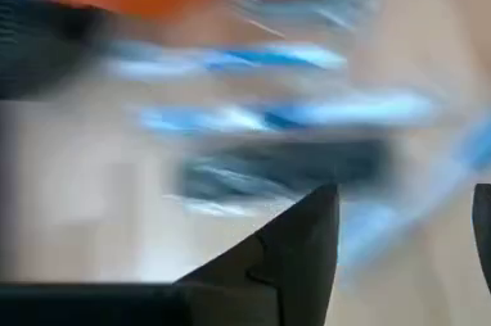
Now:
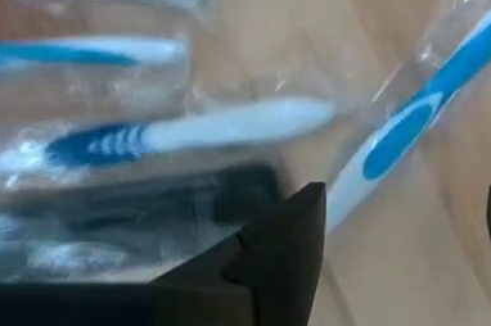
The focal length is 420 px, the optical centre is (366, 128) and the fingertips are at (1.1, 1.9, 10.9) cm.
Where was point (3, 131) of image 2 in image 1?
[239, 104]
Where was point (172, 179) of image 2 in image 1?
[324, 143]
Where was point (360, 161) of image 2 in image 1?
[458, 147]
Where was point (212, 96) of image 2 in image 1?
[361, 93]
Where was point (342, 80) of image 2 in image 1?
[451, 89]
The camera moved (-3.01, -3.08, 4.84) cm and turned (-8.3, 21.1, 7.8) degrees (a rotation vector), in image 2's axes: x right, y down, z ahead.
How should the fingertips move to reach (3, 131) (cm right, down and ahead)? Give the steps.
Match in image 1: (239, 104)
Lens distortion: small
Without the rotation = (239, 104) rotated by (8.3, -21.1, -7.8) degrees = (27, 64)
Disparity in y = 64 - 131 = -67 px
Pixels from centre = 64 - 128 = -64 px
Depth = (focal length * move down - pixels from centre * move ahead) / disparity = (420 * (-3.08) - (-64) * 4.84) / (-67) = (-1293.6 - (-309.76)) / (-67) = -983.84 / (-67) = 14.7 cm
Right of the camera: about -12.9 cm
Down from the camera: about 0.1 cm
Offset = (right, down, depth) - fingertips = (-12.9, 0.1, 14.7) - (1.1, 1.9, 10.9) = (-14.0, -1.8, 3.8) cm
Is that point where the fingertips would close? no
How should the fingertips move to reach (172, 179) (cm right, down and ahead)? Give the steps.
Match in image 1: (324, 143)
Lens distortion: small
Without the rotation = (324, 143) rotated by (8.3, -21.1, -7.8) degrees = (152, 97)
Disparity in y = 97 - 179 = -82 px
Pixels from centre = 97 - 128 = -31 px
Depth = (focal length * move down - pixels from centre * move ahead) / disparity = (420 * (-3.08) - (-31) * 4.84) / (-82) = (-1293.6 - (-150.04)) / (-82) = -1143.56 / (-82) = 13.9 cm
Right of the camera = (x - centre x) * depth / focal length = (172 - 366) * 13.9 / 420 = -6.4 cm
Down from the camera = (y - centre y) * depth / focal length = (179 - 128) * 13.9 / 420 = 1.7 cm
Offset = (right, down, depth) - fingertips = (-6.4, 1.7, 13.9) - (1.1, 1.9, 10.9) = (-7.5, -0.2, 3.0) cm
Is that point where the fingertips would close? no
